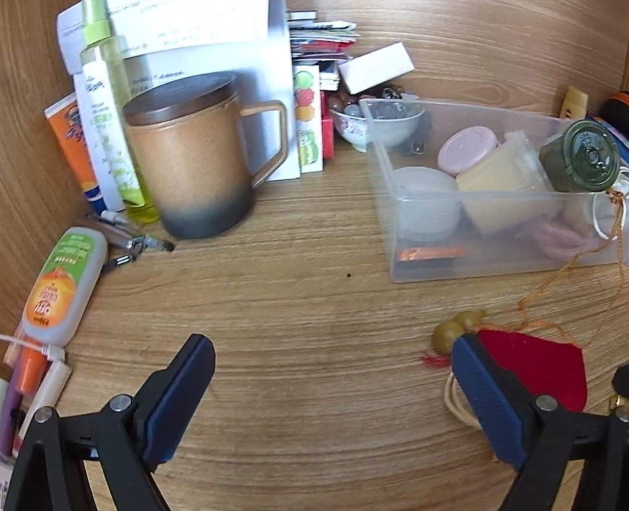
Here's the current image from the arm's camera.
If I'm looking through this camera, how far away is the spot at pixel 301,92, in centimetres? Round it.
25 cm
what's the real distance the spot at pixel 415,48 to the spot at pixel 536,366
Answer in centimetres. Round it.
36 cm
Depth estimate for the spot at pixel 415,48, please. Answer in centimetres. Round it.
31 cm
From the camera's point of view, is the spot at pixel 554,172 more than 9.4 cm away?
Yes
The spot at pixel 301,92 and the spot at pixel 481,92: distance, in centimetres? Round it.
27 cm
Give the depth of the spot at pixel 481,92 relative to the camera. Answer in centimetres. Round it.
34 cm
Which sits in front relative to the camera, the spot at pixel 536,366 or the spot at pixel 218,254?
The spot at pixel 536,366
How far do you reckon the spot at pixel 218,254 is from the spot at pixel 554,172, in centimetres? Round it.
24 cm
